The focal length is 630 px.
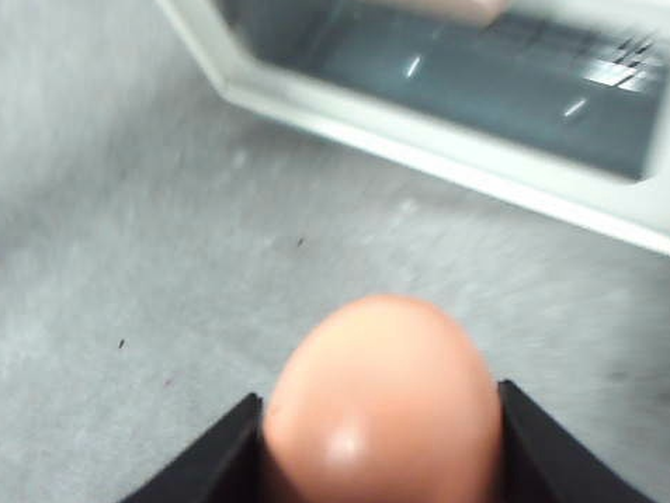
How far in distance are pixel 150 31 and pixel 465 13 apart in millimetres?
381

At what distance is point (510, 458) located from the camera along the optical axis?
0.325 feet

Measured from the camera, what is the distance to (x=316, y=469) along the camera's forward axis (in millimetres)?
95

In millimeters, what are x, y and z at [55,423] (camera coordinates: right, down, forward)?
(-162, 100, 381)

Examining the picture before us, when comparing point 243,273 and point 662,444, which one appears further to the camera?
point 243,273

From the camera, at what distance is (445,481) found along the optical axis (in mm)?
93

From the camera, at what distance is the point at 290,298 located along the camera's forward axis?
372 mm

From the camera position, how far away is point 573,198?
302 millimetres

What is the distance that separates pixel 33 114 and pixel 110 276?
17.1 centimetres

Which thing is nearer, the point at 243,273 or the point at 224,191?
the point at 243,273

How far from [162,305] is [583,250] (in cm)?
24.8

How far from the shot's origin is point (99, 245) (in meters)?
0.428

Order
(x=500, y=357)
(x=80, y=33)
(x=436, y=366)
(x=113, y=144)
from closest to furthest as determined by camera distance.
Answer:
(x=436, y=366)
(x=500, y=357)
(x=113, y=144)
(x=80, y=33)

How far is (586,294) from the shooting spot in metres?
0.322

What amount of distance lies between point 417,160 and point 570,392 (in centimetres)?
14.7

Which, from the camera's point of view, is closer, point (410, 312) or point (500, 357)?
point (410, 312)

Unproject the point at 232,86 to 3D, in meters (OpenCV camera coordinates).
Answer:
(-0.063, -0.102, 0.396)

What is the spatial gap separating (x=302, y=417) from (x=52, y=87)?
486mm

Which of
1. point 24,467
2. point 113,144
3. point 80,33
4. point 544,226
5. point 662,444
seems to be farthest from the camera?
point 80,33

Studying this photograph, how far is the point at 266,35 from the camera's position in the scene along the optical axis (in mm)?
376

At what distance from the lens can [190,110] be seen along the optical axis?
1.501ft

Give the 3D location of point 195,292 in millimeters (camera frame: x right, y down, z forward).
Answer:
(-84, 25, 392)

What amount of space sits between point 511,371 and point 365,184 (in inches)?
5.66
